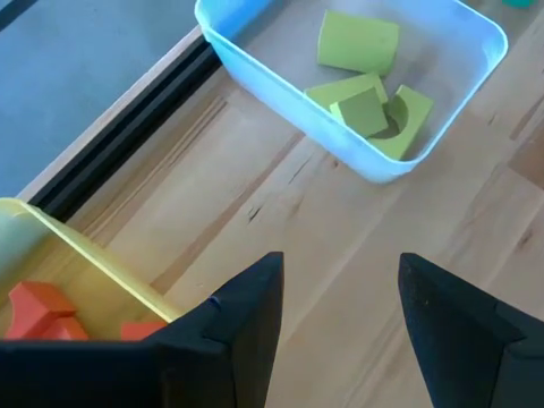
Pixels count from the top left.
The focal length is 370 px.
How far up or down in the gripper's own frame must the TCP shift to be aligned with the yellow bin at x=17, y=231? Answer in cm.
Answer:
down by 4.1
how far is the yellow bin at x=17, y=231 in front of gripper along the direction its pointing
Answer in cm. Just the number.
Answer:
12.2
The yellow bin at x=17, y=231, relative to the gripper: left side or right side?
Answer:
left
